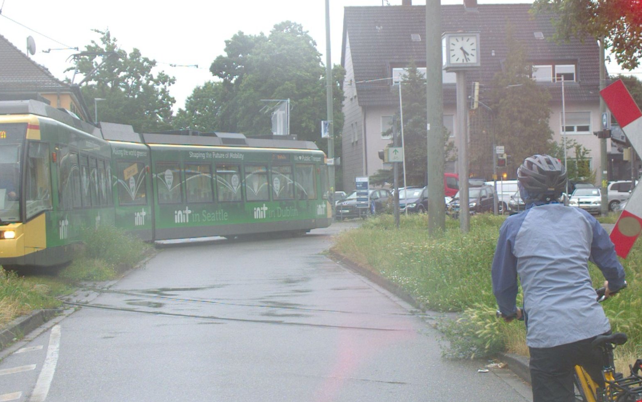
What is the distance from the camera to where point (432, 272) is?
65.7 feet

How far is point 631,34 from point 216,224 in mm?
13378

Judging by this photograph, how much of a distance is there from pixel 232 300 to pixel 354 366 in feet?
26.0

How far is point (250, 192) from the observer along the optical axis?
4438cm

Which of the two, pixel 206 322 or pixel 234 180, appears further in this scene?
pixel 234 180

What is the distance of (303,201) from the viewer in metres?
47.4

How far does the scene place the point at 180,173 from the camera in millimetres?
40656

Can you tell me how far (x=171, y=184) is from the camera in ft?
132

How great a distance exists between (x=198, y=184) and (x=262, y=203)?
12.3 ft

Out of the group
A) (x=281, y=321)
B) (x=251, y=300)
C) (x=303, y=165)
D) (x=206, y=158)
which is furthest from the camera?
(x=303, y=165)

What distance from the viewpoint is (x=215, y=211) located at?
42466 mm

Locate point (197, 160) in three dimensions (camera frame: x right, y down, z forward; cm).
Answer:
(-363, -118, 4157)

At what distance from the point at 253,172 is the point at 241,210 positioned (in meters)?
1.48

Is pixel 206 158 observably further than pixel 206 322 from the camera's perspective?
Yes

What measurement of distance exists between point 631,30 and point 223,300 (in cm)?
2088

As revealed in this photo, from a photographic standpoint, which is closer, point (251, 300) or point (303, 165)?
point (251, 300)

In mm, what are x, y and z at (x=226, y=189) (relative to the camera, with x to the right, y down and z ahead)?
(-2871, -348, 42838)

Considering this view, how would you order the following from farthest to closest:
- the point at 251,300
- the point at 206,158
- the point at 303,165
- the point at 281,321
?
the point at 303,165 > the point at 206,158 > the point at 251,300 > the point at 281,321

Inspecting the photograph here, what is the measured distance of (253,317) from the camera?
55.6 feet

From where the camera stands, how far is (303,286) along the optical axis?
22.2m

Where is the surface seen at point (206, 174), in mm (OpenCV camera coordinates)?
(-3394, -792, 41908)

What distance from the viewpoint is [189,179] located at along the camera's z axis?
135 ft

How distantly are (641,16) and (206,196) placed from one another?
13516 millimetres
